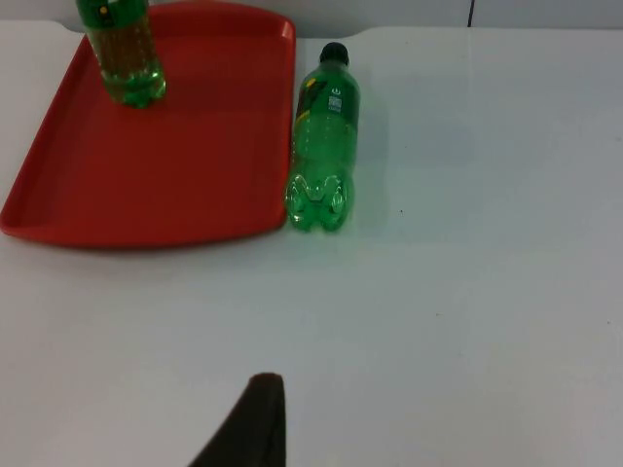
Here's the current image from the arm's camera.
> Of the tray at <145, 185> and the spot at pixel <266, 21>, which sits deeper in the scene?
the spot at pixel <266, 21>
> Guess how far the spot at pixel <54, 284> is from the lens. (Unit: inches) No need to be exact. Say it as you would aloud.
twenty inches
> Is it more than 20 inches from the camera to the spot at pixel <440, 451>?
no
> Who is nearer to the camera, the spot at pixel <614, 89> or the spot at pixel <494, 449>?
the spot at pixel <494, 449>
> Depth reading at the spot at pixel <496, 211>? (Unit: inches) No need to be exact. Say it as you would aloud.
twenty-one inches
